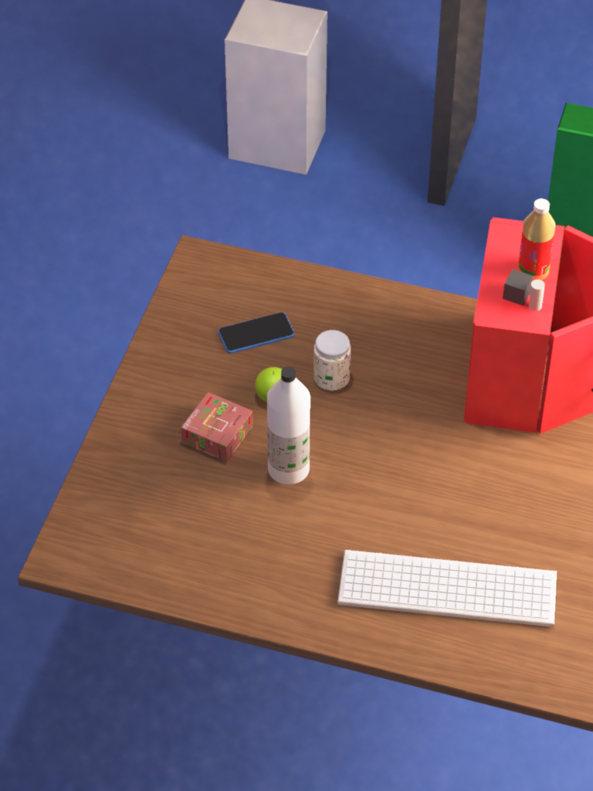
* **required jaw opening for the bottle at [537, 242]:** 0.2 ft
* **the box at [217, 426] width across:** 0.4 ft
* **the jar at [332, 360] max extent:** 0.4 ft
